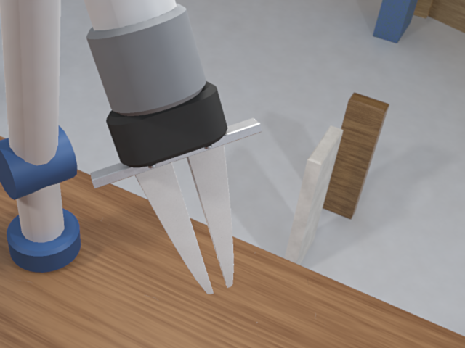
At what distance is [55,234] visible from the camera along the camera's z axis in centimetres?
69.9

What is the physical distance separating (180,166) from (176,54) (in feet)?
5.808

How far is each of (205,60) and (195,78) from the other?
7.656 feet

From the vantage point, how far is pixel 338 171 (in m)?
1.890

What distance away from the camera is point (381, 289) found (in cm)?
177.1

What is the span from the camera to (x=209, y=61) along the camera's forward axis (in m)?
2.628

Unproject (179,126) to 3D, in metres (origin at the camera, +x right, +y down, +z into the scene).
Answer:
(-0.029, -0.027, 0.349)

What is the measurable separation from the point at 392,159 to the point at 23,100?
185.3cm

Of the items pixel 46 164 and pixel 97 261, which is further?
pixel 97 261

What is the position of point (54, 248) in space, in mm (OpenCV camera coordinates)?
(-196, 82, 691)

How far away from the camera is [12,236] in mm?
698

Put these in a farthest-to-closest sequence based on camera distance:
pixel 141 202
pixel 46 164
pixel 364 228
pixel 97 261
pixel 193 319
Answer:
pixel 364 228, pixel 141 202, pixel 97 261, pixel 193 319, pixel 46 164

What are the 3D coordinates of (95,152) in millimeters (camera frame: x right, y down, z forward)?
(-461, -72, 2102)

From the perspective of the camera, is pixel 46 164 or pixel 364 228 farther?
pixel 364 228

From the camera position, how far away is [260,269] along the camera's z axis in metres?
0.744

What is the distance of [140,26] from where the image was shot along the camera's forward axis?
0.317m

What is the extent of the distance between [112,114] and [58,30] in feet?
0.670

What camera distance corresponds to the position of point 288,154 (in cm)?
220.4

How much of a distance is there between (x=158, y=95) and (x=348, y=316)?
18.03 inches

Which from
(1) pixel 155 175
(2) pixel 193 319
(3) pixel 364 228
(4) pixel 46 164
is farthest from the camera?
(3) pixel 364 228

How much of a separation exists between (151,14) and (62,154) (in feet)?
1.135

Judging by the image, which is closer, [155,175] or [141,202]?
[155,175]

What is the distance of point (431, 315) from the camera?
1720 millimetres
